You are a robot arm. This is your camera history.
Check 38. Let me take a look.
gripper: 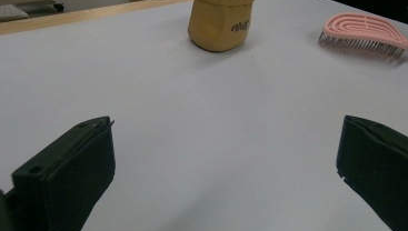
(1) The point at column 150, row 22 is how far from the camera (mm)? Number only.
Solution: 368
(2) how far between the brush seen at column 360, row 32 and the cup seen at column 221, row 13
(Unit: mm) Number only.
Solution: 201
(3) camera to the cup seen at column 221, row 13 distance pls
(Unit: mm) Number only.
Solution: 282
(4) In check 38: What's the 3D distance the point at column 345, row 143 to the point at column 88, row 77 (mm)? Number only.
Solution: 239
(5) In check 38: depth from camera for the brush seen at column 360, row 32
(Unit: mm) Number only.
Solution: 331
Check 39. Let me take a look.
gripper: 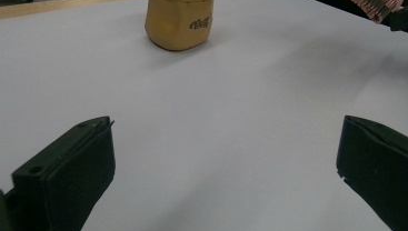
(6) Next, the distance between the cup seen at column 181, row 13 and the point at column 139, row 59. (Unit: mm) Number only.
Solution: 69
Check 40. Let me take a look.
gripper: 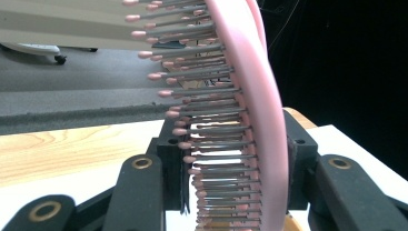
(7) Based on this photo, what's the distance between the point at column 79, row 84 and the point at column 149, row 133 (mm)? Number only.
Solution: 1315
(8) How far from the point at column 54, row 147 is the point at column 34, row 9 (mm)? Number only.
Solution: 1013
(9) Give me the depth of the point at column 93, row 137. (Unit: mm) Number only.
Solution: 321
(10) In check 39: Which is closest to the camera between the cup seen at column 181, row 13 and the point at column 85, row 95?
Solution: point at column 85, row 95
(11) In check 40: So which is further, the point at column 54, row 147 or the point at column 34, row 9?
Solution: point at column 34, row 9
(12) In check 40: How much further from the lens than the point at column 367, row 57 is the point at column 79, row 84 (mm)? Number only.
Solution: 371
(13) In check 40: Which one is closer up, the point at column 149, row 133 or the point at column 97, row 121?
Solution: point at column 149, row 133
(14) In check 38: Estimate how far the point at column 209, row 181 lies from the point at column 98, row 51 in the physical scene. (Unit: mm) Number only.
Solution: 214
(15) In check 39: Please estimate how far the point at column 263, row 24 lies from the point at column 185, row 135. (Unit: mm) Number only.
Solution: 281
